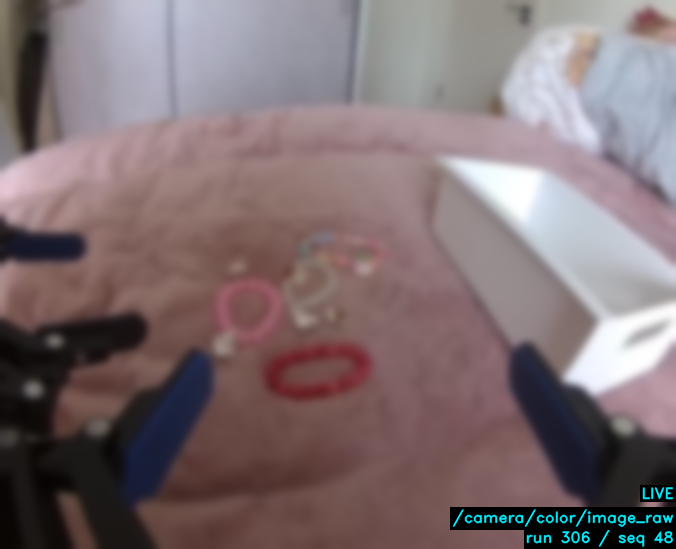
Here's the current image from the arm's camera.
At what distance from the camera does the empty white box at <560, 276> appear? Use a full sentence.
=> The camera is separated from the empty white box at <560, 276> by 218 mm.
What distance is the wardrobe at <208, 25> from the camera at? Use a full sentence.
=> The wardrobe at <208, 25> lies at roughly 1324 mm from the camera.
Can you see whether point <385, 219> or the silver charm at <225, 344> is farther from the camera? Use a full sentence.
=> Checking point <385, 219> against the silver charm at <225, 344>, the farther from the camera turns out to be point <385, 219>.
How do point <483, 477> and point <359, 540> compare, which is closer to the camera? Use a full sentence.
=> Out of point <483, 477> and point <359, 540>, closest to the camera is point <359, 540>.
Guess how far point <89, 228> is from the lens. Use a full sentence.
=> Point <89, 228> appears at a camera distance of 374 mm.
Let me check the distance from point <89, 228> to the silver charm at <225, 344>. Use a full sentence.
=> Going straight from point <89, 228> to the silver charm at <225, 344> covers 254 mm.
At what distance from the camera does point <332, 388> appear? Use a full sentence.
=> Seen from the camera, point <332, 388> lies at a depth of 263 mm.
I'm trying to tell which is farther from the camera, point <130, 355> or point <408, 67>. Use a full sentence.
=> Comparing how far point <130, 355> and point <408, 67> are from the camera, the farther is point <408, 67>.
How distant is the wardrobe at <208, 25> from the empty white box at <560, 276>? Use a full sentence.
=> The vector from the empty white box at <560, 276> to the wardrobe at <208, 25> has a length of 1758 mm.
